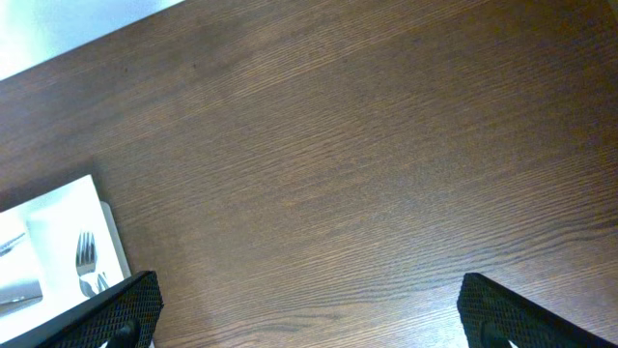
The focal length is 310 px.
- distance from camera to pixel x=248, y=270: 14.1 inches
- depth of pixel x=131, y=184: 15.1 inches
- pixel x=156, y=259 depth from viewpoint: 14.7 inches
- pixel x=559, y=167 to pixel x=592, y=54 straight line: 4.9 inches
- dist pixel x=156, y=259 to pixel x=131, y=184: 3.8 inches
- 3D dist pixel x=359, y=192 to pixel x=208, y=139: 7.4 inches
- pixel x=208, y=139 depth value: 14.7 inches
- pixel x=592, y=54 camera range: 12.8 inches
